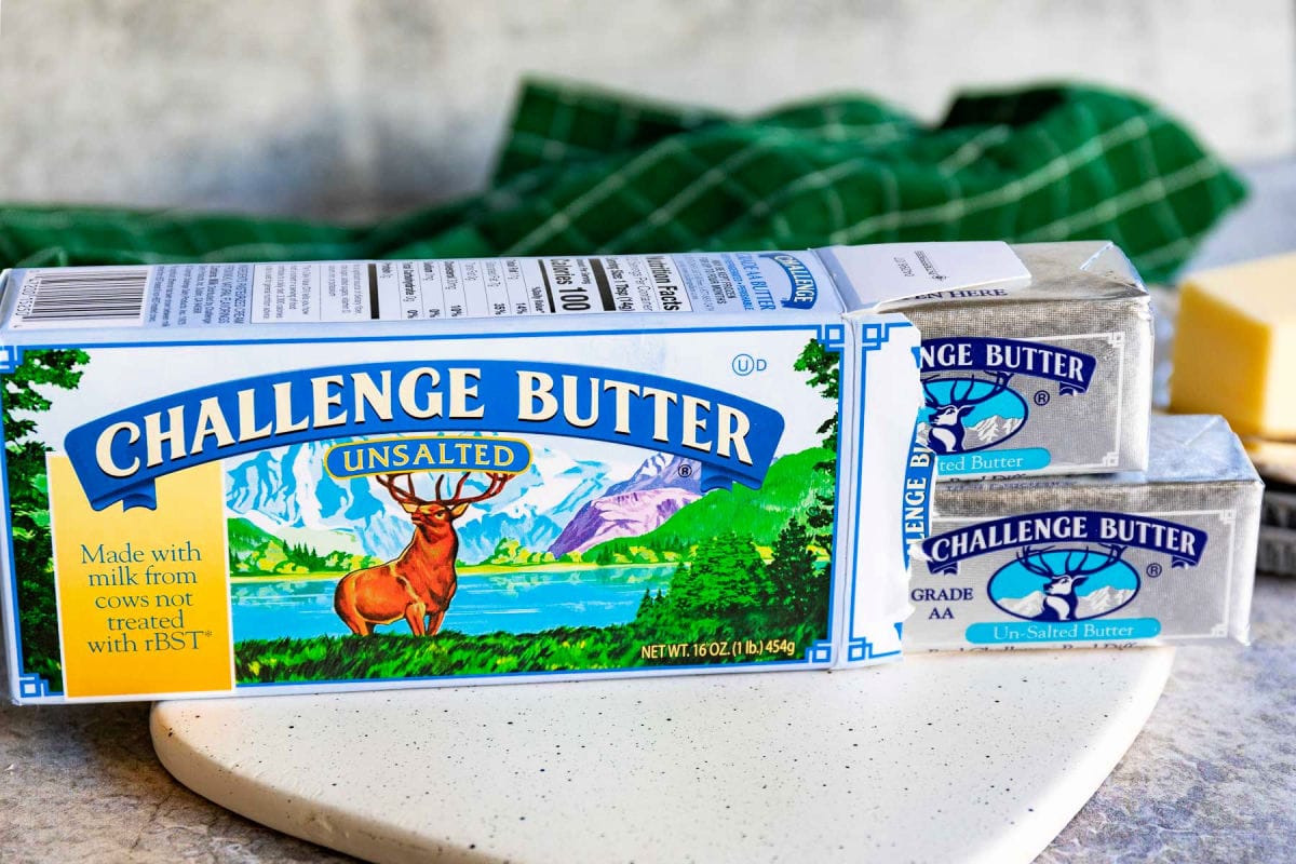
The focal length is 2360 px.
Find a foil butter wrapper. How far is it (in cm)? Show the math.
Location: (1095, 551)
Edge pixels: (912, 595), (1258, 512)
Apparent span = sqrt((1258 - 912)^2 + (595 - 512)^2) = 356 px
Physical span ≈ 7.8 cm
Depth = focal length * physical span / apparent span = 2360 * 7.8 / 356 = 51.7 cm
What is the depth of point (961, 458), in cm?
50.4
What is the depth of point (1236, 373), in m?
0.579
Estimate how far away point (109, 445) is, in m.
0.477
